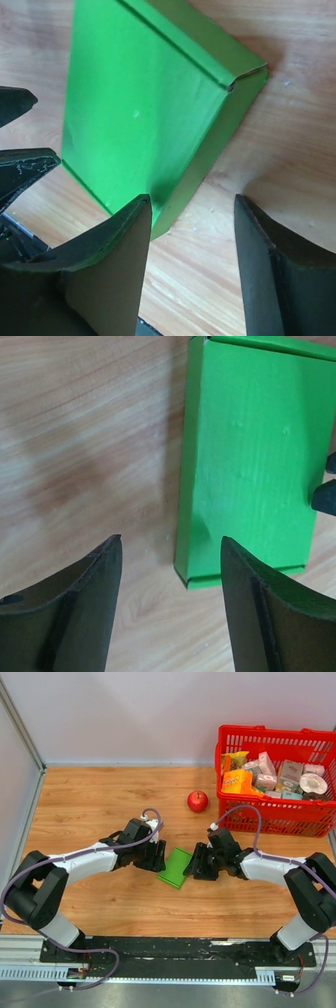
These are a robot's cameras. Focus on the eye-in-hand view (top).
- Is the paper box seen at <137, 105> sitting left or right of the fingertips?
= left
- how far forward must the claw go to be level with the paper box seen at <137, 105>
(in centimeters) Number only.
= 2.0
